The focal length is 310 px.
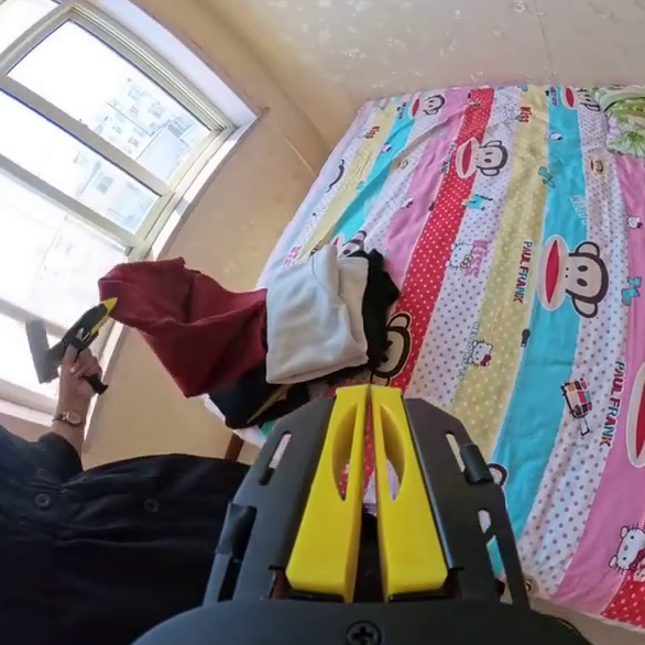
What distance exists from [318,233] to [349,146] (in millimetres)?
608

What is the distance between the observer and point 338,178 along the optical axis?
4.347ft

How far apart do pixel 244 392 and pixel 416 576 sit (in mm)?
839

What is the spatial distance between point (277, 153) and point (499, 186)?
138.1 cm

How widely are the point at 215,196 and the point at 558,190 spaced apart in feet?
4.938

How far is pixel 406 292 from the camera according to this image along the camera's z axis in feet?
2.735

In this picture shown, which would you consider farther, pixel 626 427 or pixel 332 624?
pixel 626 427

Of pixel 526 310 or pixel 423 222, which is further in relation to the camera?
pixel 423 222

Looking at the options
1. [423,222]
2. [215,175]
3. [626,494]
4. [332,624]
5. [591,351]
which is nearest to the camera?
[332,624]

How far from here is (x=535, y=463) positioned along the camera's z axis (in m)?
0.458

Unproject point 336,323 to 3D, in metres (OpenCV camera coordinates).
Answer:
(0.030, 0.000, 0.689)

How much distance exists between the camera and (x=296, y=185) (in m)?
1.922

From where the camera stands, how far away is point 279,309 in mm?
783

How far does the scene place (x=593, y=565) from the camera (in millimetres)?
283

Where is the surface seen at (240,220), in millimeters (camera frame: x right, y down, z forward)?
(-453, -571, 1675)

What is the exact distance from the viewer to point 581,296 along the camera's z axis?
56.1cm

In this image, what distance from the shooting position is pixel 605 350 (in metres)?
0.481

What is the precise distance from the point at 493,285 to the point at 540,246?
0.178 metres

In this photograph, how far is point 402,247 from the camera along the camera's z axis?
3.027 feet

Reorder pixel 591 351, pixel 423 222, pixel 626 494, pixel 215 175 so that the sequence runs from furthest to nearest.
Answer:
pixel 215 175 > pixel 423 222 > pixel 591 351 > pixel 626 494

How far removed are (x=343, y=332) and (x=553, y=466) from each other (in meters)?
0.518

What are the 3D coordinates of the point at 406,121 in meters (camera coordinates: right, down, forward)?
(0.361, -0.977, 1.305)

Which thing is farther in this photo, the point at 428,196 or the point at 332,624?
the point at 428,196
